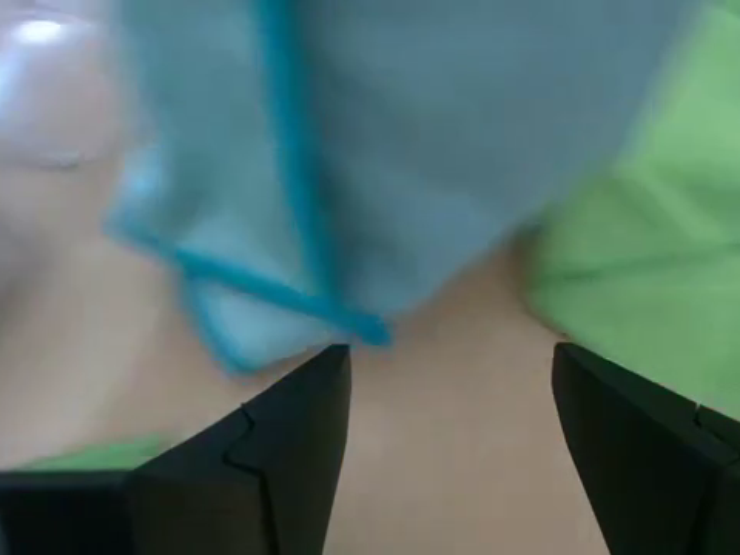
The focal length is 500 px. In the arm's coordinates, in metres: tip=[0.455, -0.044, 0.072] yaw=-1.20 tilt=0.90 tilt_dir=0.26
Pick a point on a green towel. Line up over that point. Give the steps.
Green towel: pixel (705, 264)
Where the gripper would land: (410, 447)
Gap right in the picture ≈ 0.123 m
Gap up in the picture ≈ 0.073 m
Picture right, in the arm's axes = (cos(yaw), sin(yaw)) = (cos(-1.20), sin(-1.20)) = (0.362, -0.932)
Picture up, in the arm's axes = (-sin(yaw), cos(yaw)) = (0.932, 0.362)
Move = gap right × picture right + gap up × picture up = 0.123 × (0.362, -0.932) + 0.073 × (0.932, 0.362) = (0.113, -0.088) m
Goal = tip + move = (0.455, -0.044) + (0.113, -0.088) = (0.568, -0.132) m
Length of the move = √(0.113² + (-0.088)²) = 0.143 m
Already lined up (within 0.02 m)? 0.143 ≥ 0.02, so no
